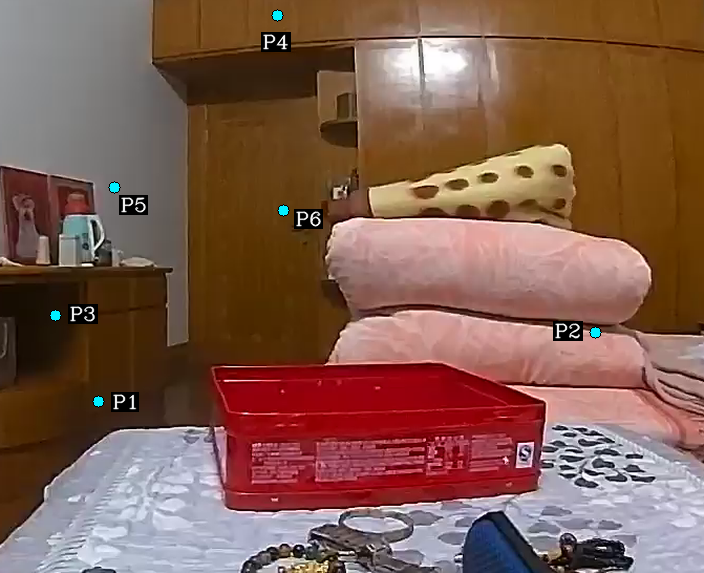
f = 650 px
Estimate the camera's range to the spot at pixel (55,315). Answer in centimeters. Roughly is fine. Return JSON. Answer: {"estimate_cm": 233}
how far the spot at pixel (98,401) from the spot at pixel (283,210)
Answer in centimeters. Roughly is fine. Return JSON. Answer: {"estimate_cm": 212}
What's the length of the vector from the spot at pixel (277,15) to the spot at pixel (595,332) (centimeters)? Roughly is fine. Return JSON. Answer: {"estimate_cm": 319}
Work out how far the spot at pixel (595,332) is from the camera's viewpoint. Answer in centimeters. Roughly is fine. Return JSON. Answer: {"estimate_cm": 122}
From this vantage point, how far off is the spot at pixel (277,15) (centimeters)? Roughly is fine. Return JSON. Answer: {"estimate_cm": 373}
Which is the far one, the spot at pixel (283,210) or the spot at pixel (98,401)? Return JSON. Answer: {"estimate": "spot at pixel (283,210)"}
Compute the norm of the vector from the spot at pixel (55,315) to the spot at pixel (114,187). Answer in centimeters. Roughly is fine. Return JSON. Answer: {"estimate_cm": 128}
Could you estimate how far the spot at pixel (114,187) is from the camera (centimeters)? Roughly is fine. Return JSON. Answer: {"estimate_cm": 341}
